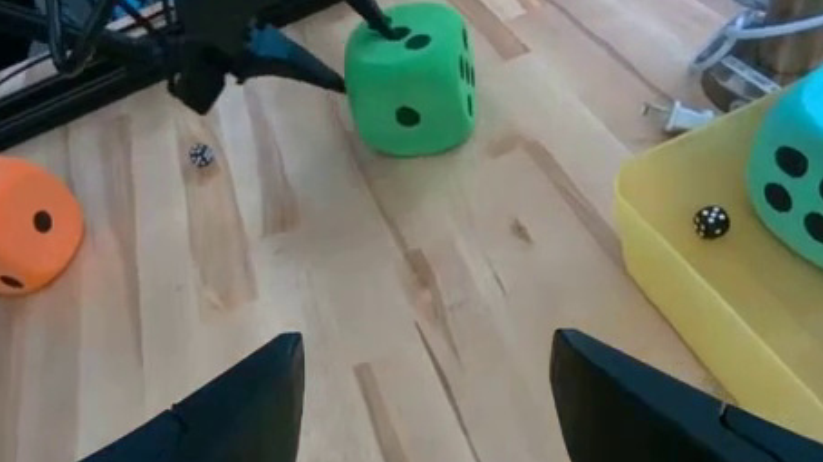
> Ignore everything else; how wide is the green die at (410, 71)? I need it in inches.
~3.4in
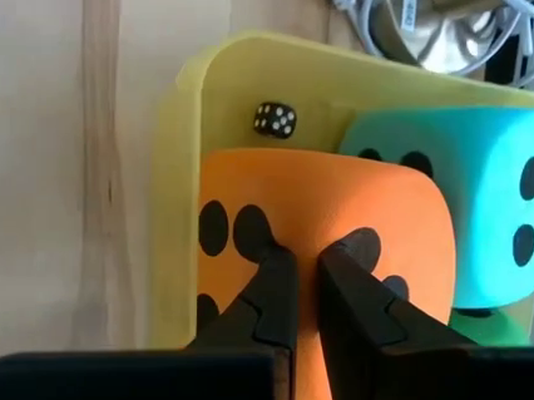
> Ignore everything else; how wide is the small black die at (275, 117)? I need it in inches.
~0.7in
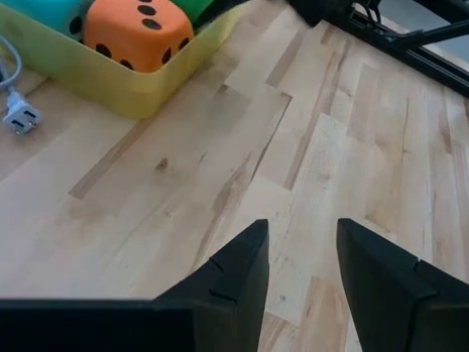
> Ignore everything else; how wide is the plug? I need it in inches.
~1.1in
